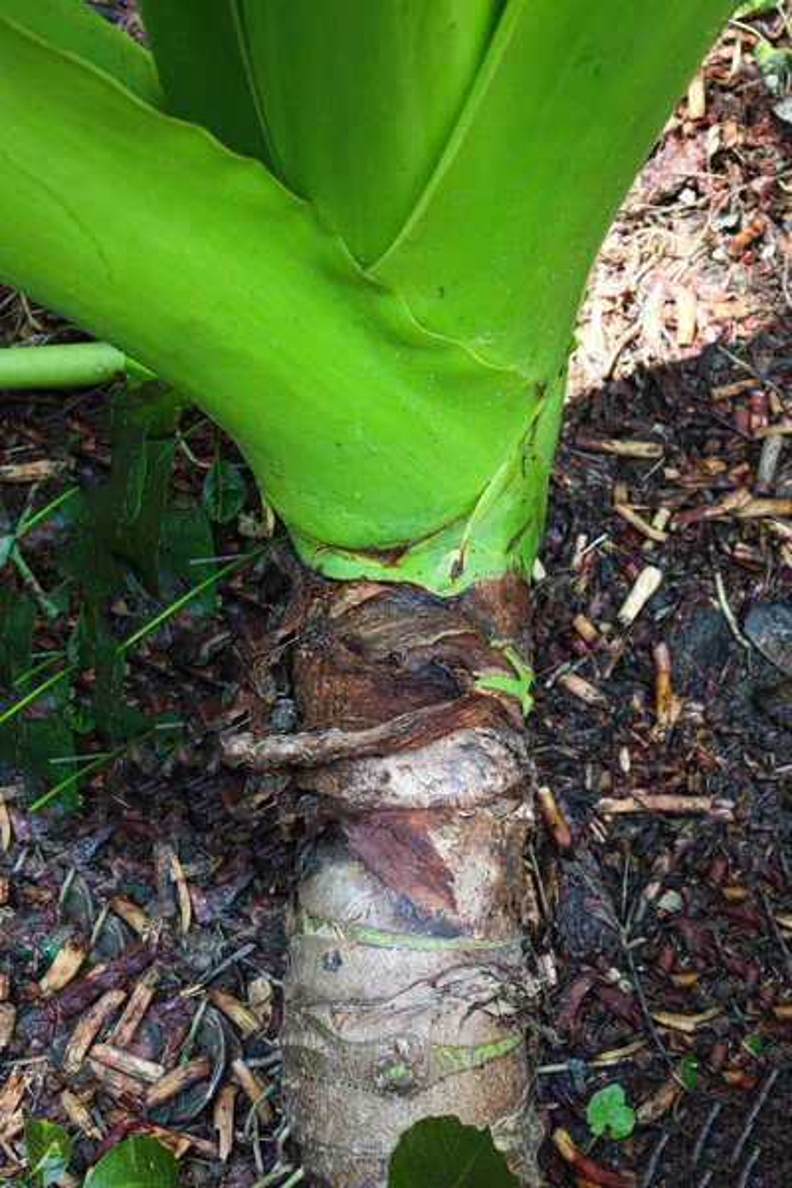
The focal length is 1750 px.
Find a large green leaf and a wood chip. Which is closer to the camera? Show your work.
Large green leaf: at (448, 1157), depth ≈ 66.2 cm
Wood chip: at (666, 804), depth ≈ 93.9 cm
Comparison: 66.2 < 93.9
Closer to the camera: large green leaf
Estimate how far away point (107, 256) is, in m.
0.681
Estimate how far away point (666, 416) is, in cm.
100.9
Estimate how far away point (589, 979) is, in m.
0.913
